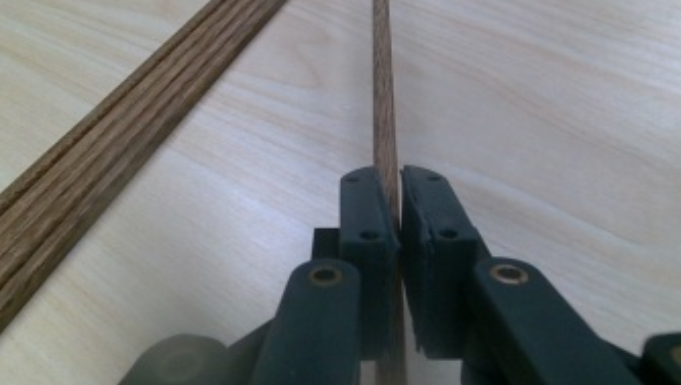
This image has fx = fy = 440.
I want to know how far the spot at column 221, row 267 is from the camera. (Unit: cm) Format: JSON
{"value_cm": 13.2}
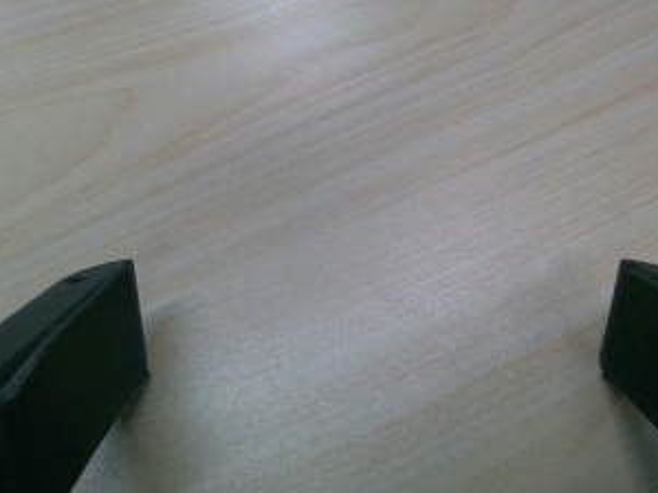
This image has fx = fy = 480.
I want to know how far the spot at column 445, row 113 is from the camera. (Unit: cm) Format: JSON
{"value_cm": 15.1}
